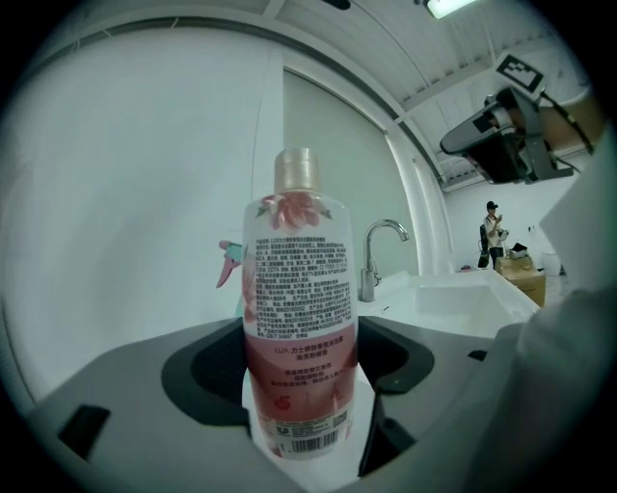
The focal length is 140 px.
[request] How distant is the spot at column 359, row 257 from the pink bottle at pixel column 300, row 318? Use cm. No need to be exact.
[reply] I'd say 77 cm.
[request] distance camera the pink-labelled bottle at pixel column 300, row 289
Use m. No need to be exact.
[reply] Roughly 0.06 m.
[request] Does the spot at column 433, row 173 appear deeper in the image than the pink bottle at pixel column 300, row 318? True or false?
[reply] true
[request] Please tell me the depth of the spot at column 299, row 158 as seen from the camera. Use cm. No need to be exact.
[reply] 8 cm or so.
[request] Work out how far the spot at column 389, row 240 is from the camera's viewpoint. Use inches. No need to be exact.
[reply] Close to 39 in.
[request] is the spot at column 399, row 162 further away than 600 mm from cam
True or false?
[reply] true
